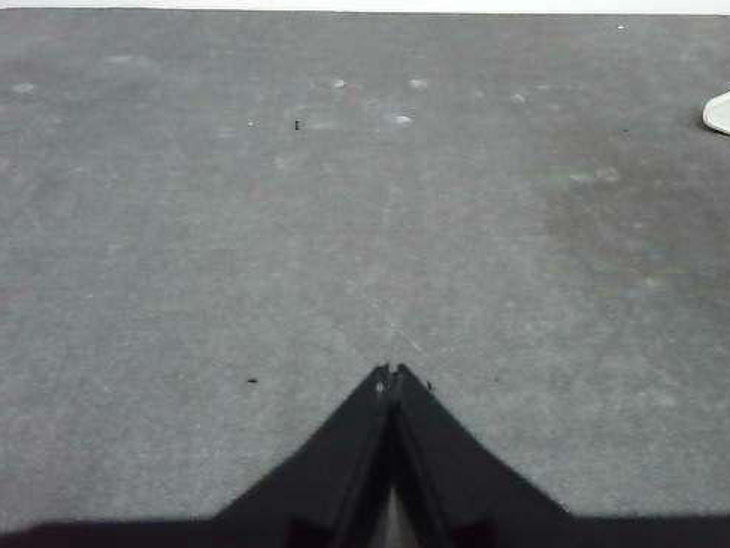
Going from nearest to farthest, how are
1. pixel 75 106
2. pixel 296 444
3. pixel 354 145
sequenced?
pixel 296 444 < pixel 354 145 < pixel 75 106

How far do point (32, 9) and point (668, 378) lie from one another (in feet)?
2.199

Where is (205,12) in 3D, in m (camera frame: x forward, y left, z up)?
(0.677, 0.159, 0.261)

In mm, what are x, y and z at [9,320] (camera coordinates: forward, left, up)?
(309, 157, -20)

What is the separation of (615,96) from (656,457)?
0.351 metres

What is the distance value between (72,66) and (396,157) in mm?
296

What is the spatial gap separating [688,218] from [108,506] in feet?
1.070

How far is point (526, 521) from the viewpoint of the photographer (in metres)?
0.059

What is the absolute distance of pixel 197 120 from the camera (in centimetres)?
47.5

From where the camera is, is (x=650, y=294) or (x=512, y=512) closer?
(x=512, y=512)

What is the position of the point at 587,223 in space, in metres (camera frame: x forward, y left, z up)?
(0.375, -0.125, 0.028)

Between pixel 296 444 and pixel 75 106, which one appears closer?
pixel 296 444

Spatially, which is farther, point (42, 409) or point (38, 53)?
point (38, 53)

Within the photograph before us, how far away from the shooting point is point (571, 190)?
40.4cm

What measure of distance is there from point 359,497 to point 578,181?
0.360 metres

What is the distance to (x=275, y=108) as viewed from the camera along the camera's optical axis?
49.4 cm

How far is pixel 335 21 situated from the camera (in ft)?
2.167

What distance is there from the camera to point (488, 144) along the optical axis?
453 millimetres

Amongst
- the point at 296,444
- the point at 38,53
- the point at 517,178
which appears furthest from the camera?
the point at 38,53

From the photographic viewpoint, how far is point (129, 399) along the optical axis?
0.893ft

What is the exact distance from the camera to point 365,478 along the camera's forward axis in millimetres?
94

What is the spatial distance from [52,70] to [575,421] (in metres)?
0.484

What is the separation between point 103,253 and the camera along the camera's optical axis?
350 mm
